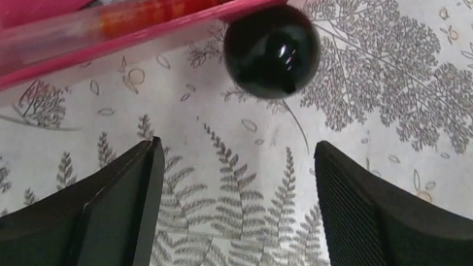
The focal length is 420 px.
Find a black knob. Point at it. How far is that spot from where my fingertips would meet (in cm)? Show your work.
Where the fingertips would meet: at (235, 145), depth ≈ 14.9 cm
Black knob: at (272, 40), depth ≈ 12.2 cm
Forward = object depth - fingertip depth = 12.2 - 14.9 = -2.7 cm
Right of the fingertips ≈ 1.1 cm
Down from the fingertips ≈ -3.4 cm
Distance = √(forward² + right² + down²) = √((-2.7)² + 1.1² + (-3.4)²) = 4.5 cm
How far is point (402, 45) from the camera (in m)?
0.24
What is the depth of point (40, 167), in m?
0.18
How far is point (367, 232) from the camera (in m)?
0.09
